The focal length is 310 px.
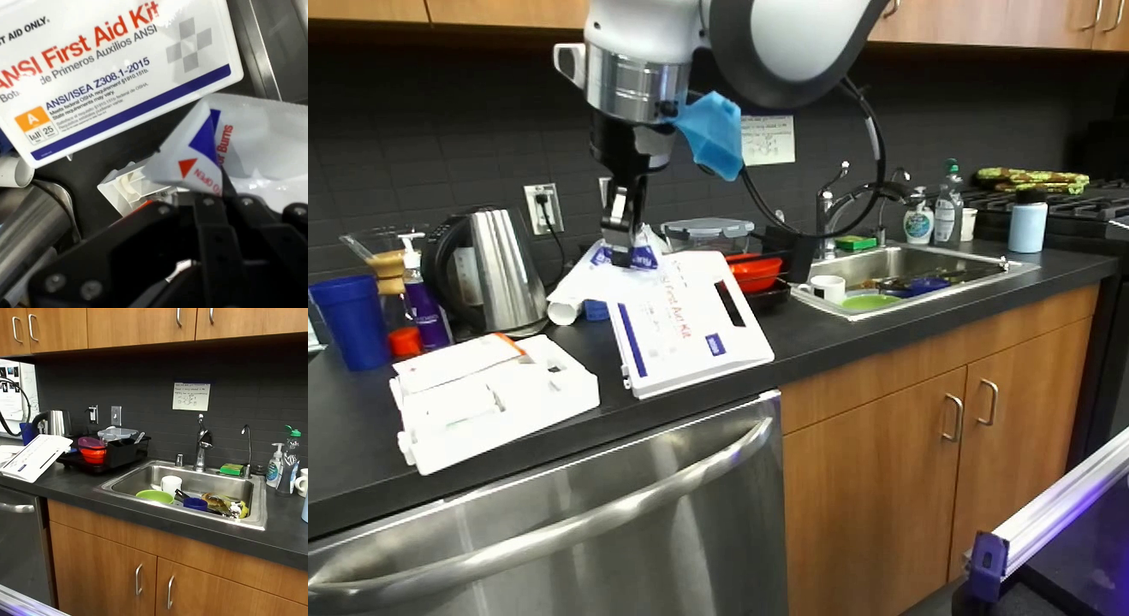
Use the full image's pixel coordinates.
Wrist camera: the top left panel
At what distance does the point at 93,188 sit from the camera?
53.7 centimetres

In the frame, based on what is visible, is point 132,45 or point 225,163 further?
point 132,45

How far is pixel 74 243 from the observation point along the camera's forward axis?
0.602 meters

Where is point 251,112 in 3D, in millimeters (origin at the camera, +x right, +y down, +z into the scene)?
(49, -21, 156)

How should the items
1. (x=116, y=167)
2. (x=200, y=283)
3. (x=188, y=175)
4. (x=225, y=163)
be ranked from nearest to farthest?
(x=200, y=283)
(x=188, y=175)
(x=225, y=163)
(x=116, y=167)

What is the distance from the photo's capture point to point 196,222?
0.356 feet

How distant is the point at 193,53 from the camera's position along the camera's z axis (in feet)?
0.900

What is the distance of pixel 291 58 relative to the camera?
0.356 m

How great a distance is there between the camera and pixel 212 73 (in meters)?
0.286

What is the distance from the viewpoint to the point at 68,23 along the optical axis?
0.818 feet

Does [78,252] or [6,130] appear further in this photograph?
[6,130]

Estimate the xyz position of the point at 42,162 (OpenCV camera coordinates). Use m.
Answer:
(-0.108, 0.008, 0.304)

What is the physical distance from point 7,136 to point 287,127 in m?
0.239

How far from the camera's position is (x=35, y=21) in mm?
245

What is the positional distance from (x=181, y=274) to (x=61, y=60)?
220mm

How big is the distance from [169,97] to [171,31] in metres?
0.057

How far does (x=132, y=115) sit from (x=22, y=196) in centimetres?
34.1

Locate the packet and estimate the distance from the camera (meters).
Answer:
[303,145], 0.153 meters
